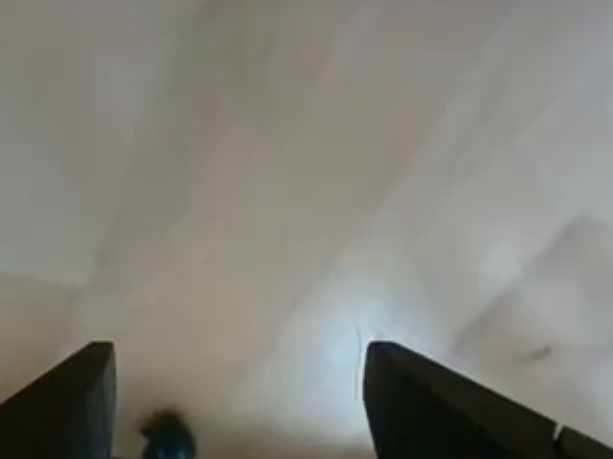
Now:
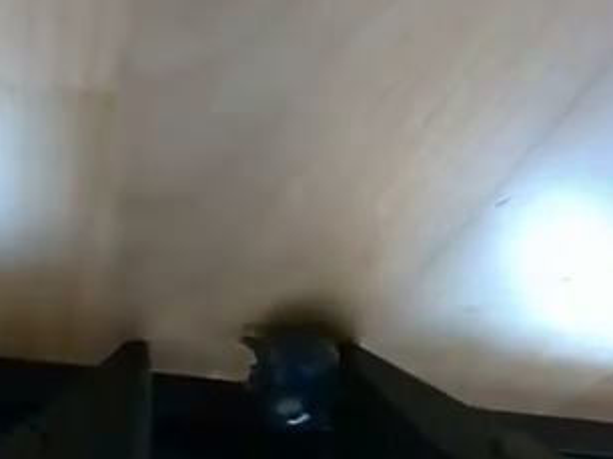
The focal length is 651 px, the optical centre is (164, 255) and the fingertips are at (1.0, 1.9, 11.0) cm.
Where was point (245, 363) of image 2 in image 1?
[140, 445]
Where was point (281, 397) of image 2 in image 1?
out of view
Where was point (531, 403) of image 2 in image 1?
out of view
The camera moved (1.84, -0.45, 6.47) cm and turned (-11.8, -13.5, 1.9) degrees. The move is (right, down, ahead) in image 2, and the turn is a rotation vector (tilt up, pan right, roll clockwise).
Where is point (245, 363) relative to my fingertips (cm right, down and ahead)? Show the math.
Match in image 1: (140, 445)
Lens distortion: small
With the camera's turn undone = (140, 445) rotated by (11.8, 13.5, -1.9) degrees = (298, 306)
Shift in y = 306 - 363 = -57 px
Pixels from centre = 306 - 255 = 51 px
Depth = (focal length · move down - pixels from centre · move ahead) / shift = (651 · (-0.45) - 51 · 6.47) / (-57) = (-292.95 - 329.97) / (-57) = -622.92 / (-57) = 10.9 cm
Right of the camera = (x - centre x) · depth / focal length = (245 - 164) · 10.9 / 651 = 1.4 cm
Down from the camera = (y - centre y) · depth / focal length = (363 - 255) · 10.9 / 651 = 1.8 cm
Offset = (right, down, depth) - fingertips = (1.4, 1.8, 10.9) - (1.0, 1.9, 11.0) = (0.4, -0.1, -0.1) cm
Is that point where the fingertips would close? yes
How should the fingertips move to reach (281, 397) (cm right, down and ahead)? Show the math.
Match in image 1: out of view, so can't triangulate
Depth by eye ≈ 9.6 cm
Right of the camera = (x - centre x) · depth / focal length = (281 - 164) · 9.6 / 651 = 1.7 cm
Down from the camera = (y - centre y) · depth / focal length = (397 - 255) · 9.6 / 651 = 2.1 cm
Offset = (right, down, depth) - fingertips = (1.7, 2.1, 9.6) - (1.0, 1.9, 11.0) = (0.7, 0.2, -1.4) cm
Is that point where the fingertips would close? yes
